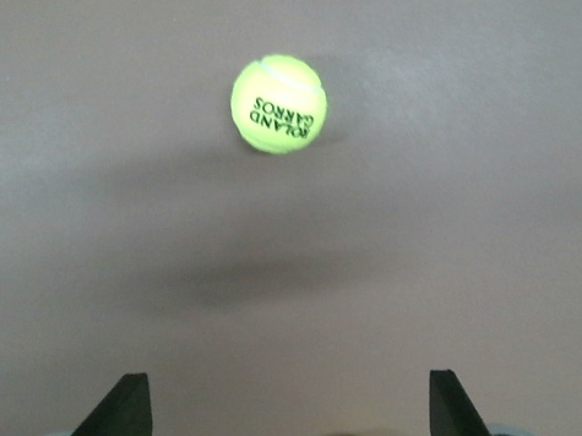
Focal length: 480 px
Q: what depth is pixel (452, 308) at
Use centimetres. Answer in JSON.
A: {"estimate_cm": 40}
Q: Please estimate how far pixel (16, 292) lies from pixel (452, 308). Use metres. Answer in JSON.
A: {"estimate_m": 0.37}
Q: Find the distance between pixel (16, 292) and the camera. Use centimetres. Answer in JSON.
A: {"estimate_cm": 42}
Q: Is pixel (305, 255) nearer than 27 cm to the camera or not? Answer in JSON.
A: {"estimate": false}
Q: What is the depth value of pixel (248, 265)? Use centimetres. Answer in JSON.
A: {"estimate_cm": 40}
